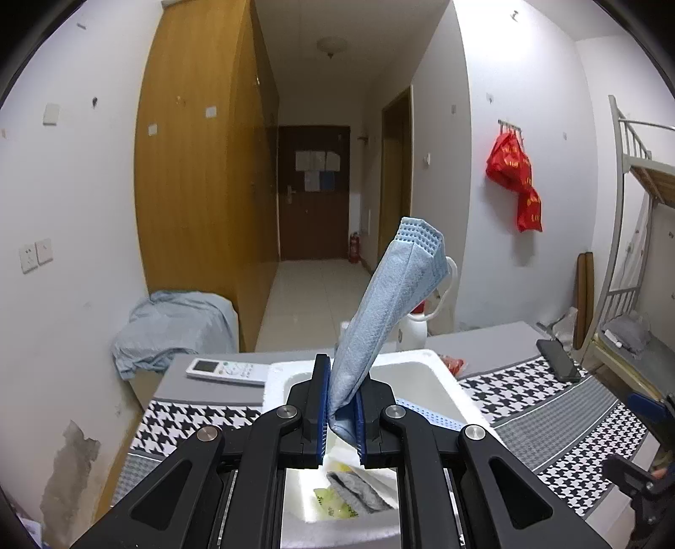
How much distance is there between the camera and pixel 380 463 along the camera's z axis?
0.065m

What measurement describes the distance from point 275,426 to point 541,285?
2113mm

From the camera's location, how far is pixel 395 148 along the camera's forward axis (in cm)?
241.9

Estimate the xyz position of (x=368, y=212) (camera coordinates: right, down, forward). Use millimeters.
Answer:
(381, -1054, 3247)

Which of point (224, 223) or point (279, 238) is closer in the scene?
point (224, 223)

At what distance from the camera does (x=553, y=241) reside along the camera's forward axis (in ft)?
4.589

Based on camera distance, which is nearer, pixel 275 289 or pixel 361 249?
pixel 275 289

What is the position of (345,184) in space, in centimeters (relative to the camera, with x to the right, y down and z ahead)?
(9.1, -160.3, 358.9)

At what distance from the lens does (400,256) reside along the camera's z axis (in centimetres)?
10.1

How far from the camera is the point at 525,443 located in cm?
27.7

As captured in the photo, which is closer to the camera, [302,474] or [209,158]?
[302,474]

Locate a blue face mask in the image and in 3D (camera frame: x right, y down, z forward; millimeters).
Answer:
(380, 313), at (15, 7, 97)

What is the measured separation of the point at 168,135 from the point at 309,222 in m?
2.817

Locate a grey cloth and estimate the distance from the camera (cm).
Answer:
(359, 494), 18.7 cm

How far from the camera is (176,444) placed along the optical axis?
0.286 m

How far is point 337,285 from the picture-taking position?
9.826 ft

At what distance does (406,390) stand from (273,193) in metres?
3.307

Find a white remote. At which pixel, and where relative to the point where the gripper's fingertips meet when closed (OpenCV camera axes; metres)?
(226, 370), offset (-0.211, 0.109, 0.307)

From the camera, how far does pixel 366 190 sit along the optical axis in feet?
10.827

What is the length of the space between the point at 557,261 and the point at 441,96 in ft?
4.853
